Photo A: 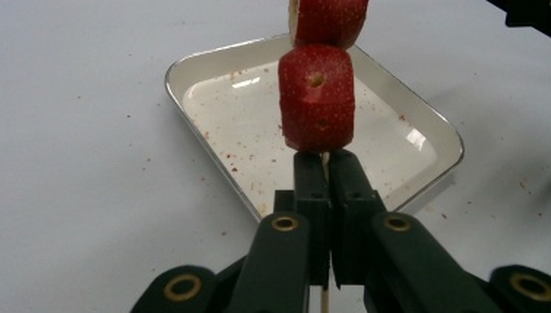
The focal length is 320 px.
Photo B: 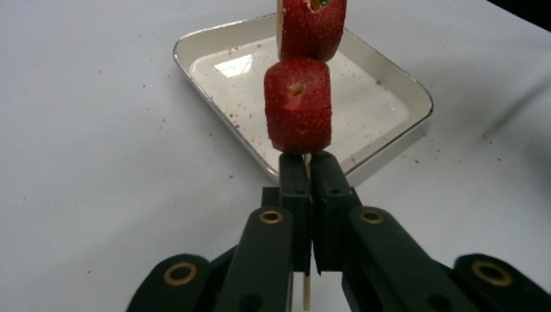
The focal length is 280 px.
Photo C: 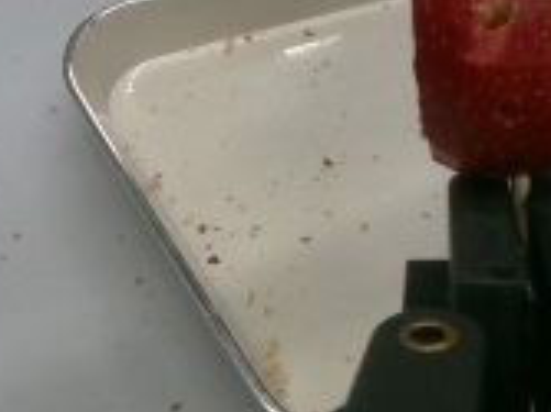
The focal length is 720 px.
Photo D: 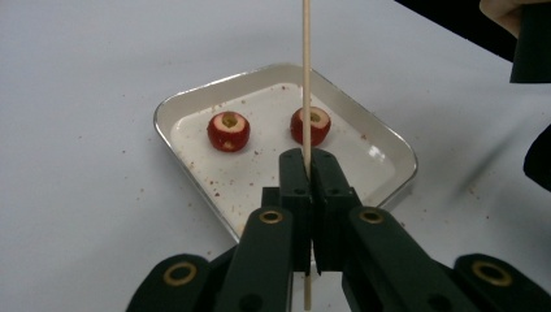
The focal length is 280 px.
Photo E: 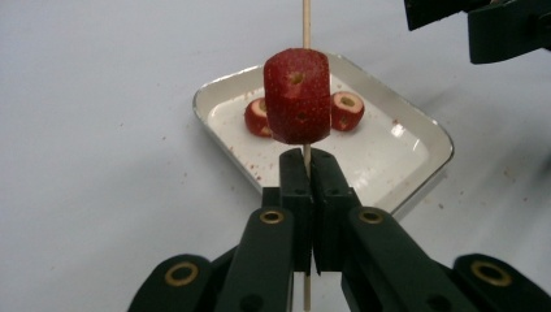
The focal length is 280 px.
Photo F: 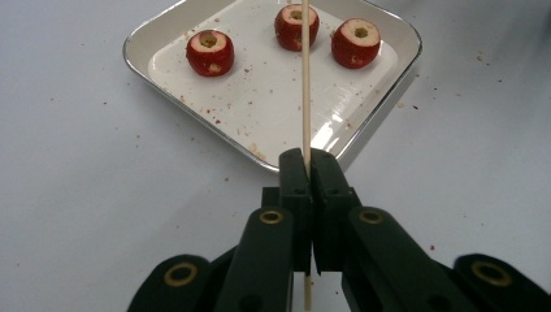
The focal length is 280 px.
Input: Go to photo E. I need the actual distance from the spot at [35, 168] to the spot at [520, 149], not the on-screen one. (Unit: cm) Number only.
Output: 36.0
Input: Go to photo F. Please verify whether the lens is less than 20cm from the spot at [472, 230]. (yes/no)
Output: yes
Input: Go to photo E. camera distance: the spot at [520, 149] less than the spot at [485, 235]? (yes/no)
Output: no
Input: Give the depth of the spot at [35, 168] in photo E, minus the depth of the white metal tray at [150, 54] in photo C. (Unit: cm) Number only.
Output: -5.8
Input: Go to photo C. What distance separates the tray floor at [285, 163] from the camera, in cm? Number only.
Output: 20.1
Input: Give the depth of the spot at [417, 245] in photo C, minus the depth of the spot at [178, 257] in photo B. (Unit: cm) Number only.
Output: 12.5
